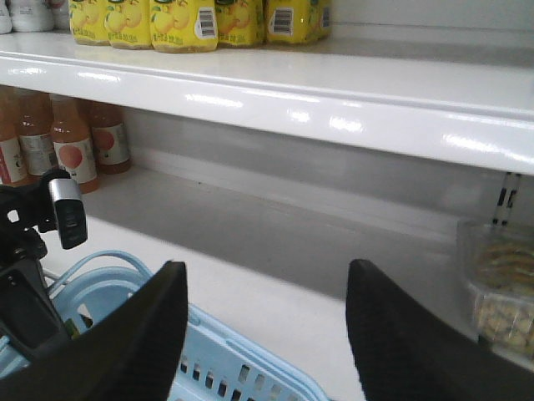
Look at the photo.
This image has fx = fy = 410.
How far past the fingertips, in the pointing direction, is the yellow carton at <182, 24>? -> 33.5cm from the fingertips.
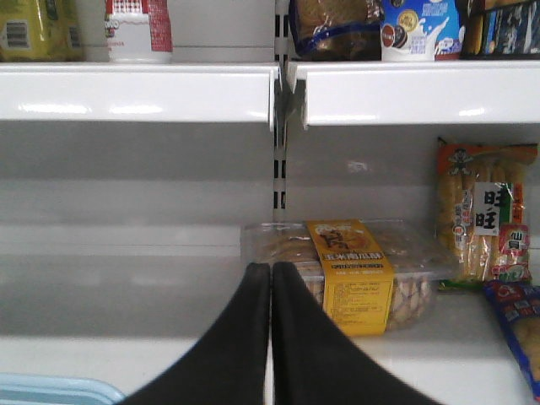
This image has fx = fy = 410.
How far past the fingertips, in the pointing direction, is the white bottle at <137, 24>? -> 24.8cm from the fingertips.
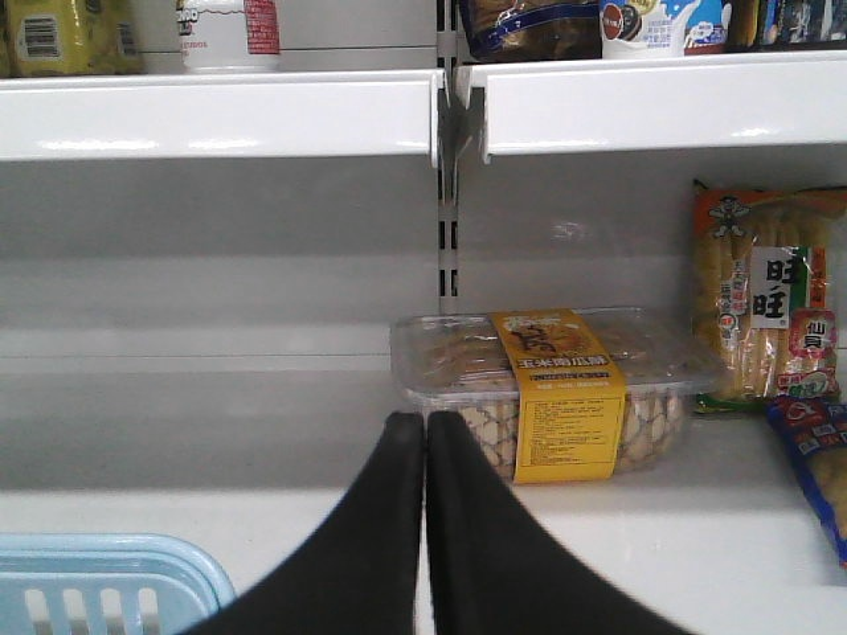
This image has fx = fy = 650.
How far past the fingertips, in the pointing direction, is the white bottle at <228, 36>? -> 26.0cm from the fingertips.
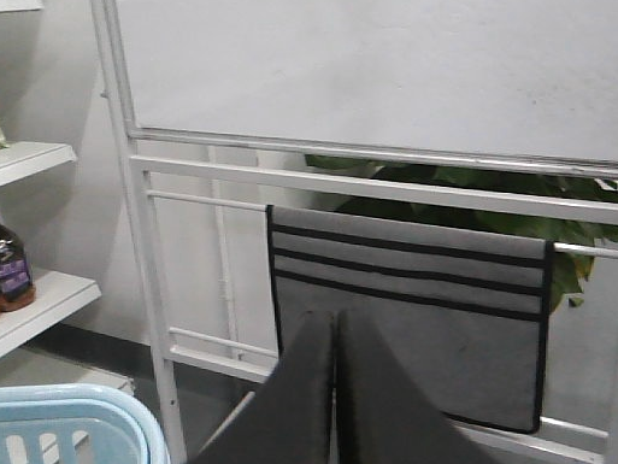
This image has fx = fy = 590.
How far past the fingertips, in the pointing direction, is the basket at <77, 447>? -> 15.6cm from the fingertips.
